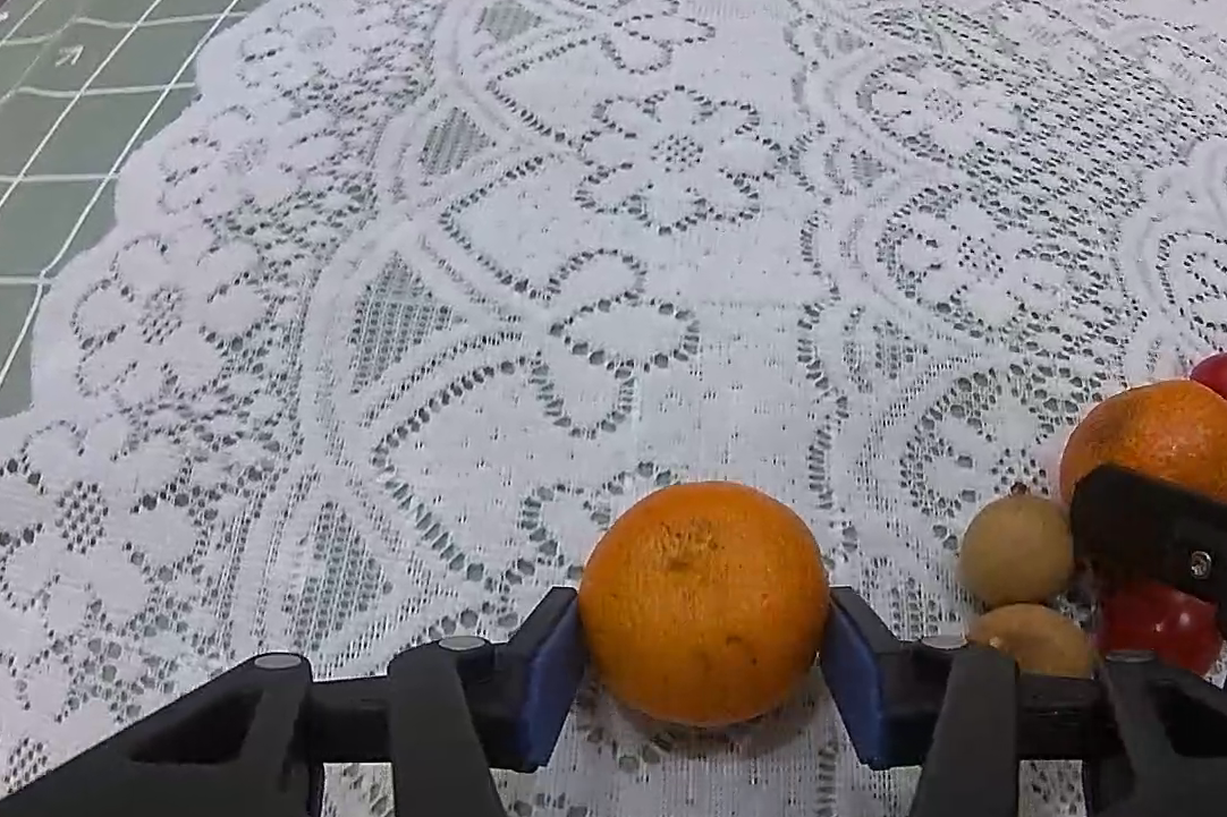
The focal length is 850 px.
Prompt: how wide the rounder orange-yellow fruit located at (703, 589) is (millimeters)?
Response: 42 mm

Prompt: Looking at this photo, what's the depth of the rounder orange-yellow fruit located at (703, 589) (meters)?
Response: 0.131 m

